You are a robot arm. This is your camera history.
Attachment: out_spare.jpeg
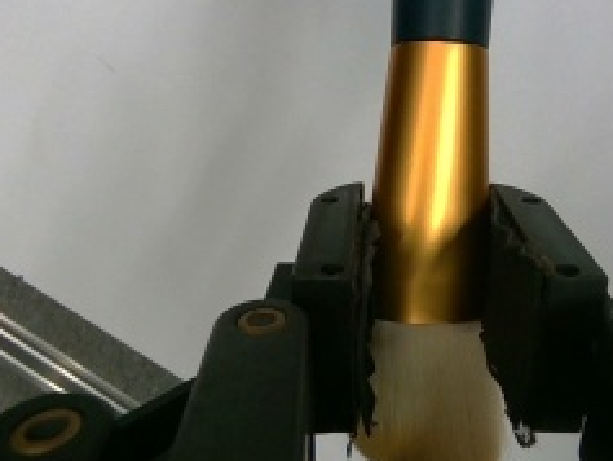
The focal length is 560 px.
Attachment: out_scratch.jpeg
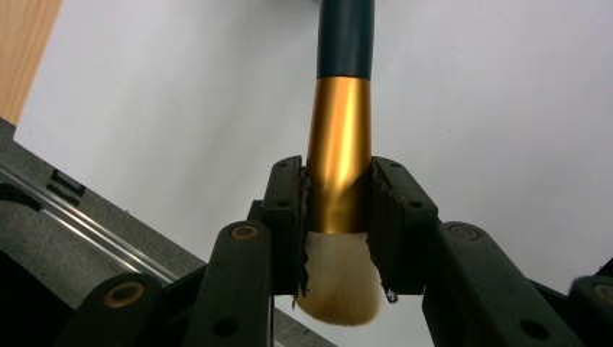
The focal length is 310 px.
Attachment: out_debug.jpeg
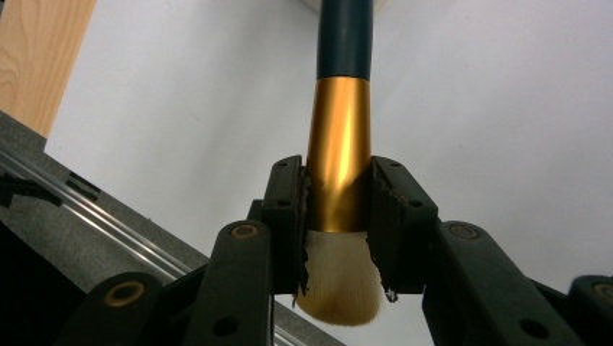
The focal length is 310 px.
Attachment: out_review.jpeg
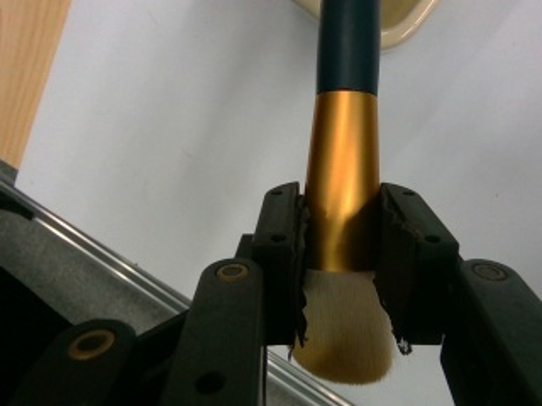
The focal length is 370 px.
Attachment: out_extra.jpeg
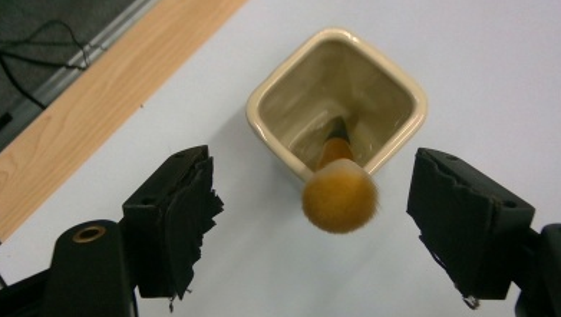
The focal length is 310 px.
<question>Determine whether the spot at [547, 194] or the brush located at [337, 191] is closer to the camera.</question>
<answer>brush located at [337, 191]</answer>
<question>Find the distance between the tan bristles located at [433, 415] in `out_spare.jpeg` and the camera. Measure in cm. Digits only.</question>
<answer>9.2</answer>
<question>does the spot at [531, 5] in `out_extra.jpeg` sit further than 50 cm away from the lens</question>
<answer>No</answer>
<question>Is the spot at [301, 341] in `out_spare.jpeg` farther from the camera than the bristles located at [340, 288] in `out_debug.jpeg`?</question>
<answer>No</answer>
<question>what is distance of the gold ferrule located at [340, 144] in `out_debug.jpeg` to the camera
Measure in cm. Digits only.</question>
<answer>9.8</answer>
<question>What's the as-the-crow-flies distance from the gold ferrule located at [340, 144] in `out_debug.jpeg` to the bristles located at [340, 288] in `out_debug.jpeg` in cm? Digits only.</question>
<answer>4.4</answer>
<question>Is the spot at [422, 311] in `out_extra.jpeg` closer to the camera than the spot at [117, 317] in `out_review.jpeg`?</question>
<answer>Yes</answer>
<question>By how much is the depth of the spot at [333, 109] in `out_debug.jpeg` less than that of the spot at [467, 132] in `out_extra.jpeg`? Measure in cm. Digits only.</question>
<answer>16.5</answer>
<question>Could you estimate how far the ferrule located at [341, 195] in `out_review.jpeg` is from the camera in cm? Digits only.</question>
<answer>9.7</answer>
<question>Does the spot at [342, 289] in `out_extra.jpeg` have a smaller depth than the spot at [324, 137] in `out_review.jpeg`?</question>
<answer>No</answer>
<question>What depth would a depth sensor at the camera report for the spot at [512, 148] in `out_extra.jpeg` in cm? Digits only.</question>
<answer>25.6</answer>
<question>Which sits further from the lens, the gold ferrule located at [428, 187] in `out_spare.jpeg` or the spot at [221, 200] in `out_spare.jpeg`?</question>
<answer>spot at [221, 200] in `out_spare.jpeg`</answer>
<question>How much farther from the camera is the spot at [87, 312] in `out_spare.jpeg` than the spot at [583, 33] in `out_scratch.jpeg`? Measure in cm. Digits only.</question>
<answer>7.6</answer>
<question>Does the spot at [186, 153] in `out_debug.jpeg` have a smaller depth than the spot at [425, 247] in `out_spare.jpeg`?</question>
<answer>No</answer>
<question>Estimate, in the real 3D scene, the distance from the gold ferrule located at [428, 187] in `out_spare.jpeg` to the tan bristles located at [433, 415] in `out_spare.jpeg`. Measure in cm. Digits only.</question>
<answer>3.8</answer>
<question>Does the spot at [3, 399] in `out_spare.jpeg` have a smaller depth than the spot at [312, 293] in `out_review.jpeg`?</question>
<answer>No</answer>
